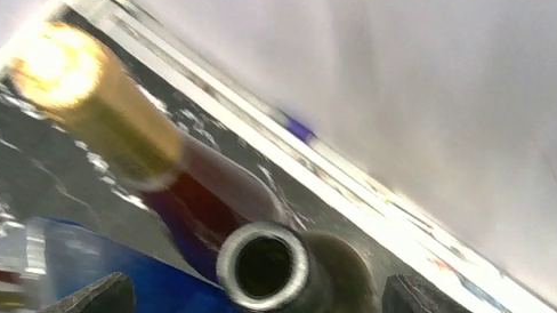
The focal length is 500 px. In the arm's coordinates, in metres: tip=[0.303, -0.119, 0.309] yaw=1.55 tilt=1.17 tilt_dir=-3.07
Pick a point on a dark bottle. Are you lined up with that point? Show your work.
Dark bottle: at (296, 278)
Where the gripper would land, going straight down: (261, 287)
Gap right in the picture ≈ 0.011 m
Gap up in the picture ≈ 0.002 m
Picture right, in the arm's axes = (cos(yaw), sin(yaw)) = (cos(1.55), sin(1.55)) = (0.021, 1.000)
Picture up, in the arm's axes = (-sin(yaw), cos(yaw)) = (-1.000, 0.021)
Move = gap right × picture right + gap up × picture up = 0.011 × (0.021, 1.000) + 0.002 × (-1.000, 0.021) = (-0.002, 0.011) m
New position = tip + move = (0.303, -0.119) + (-0.002, 0.011) = (0.301, -0.108) m
Length of the move = √((-0.002)² + 0.011²) = 0.011 m
Lined up (within 0.02 m)? 0.011 < 0.02, so yes
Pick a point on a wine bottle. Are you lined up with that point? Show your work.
Wine bottle: at (204, 195)
Where the gripper would land, going straight down: (261, 287)
Gap right in the picture ≈ -0.042 m
Gap up in the picture ≈ 0.055 m
Picture right, in the arm's axes = (cos(yaw), sin(yaw)) = (cos(1.55), sin(1.55)) = (0.021, 1.000)
Picture up, in the arm's axes = (-sin(yaw), cos(yaw)) = (-1.000, 0.021)
Move = gap right × picture right + gap up × picture up = -0.042 × (0.021, 1.000) + 0.055 × (-1.000, 0.021) = (-0.056, -0.041) m
New position = tip + move = (0.303, -0.119) + (-0.056, -0.041) = (0.247, -0.160) m
Length of the move = √((-0.056)² + (-0.041)²) = 0.069 m
Lined up (within 0.02 m)? 0.069 ≥ 0.02, so no
